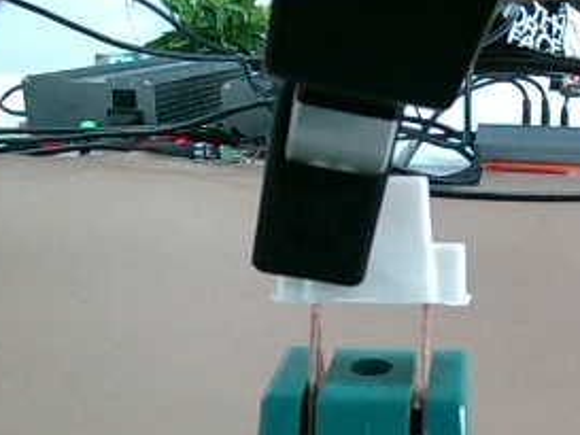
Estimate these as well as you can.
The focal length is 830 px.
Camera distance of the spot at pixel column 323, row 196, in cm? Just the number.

14.7

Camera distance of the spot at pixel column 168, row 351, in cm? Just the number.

30.8

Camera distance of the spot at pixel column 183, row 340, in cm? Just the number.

31.7

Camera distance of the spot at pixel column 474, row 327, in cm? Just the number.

31.6

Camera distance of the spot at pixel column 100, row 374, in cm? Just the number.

29.0

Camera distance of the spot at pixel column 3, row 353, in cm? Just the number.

31.3

